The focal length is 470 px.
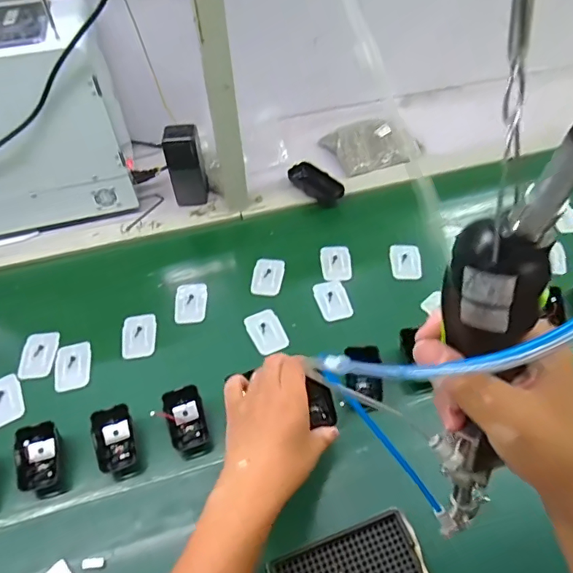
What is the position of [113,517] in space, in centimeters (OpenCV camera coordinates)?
(-18.2, 24.3, 49.3)

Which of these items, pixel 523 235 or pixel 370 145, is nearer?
pixel 523 235

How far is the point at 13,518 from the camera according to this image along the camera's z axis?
1.658 ft

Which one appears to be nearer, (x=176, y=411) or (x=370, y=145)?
(x=176, y=411)

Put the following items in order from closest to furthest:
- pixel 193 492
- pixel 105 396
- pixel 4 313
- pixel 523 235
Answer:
pixel 523 235, pixel 193 492, pixel 105 396, pixel 4 313

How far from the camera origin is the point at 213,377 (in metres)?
0.611

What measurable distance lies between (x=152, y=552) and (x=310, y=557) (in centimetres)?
16.1

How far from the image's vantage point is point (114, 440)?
539 millimetres

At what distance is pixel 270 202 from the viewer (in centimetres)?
83.3

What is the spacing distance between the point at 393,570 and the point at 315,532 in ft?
0.370

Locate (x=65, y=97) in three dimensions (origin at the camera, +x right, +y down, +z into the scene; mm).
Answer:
(-304, -261, 646)

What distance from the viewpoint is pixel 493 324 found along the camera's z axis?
235mm

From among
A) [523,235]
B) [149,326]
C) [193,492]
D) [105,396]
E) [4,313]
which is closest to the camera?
[523,235]

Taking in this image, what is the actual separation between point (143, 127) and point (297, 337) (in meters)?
0.557

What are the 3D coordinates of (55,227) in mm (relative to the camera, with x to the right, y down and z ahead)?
(-393, -101, 796)

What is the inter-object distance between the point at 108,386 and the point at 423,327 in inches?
18.13

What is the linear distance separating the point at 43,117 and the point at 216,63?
0.259 m

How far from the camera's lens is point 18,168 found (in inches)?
27.78

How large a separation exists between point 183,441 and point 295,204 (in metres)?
0.444

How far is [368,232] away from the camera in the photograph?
75.8cm

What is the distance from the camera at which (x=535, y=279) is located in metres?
0.221

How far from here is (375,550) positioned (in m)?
0.457

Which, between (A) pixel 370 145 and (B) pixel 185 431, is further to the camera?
(A) pixel 370 145
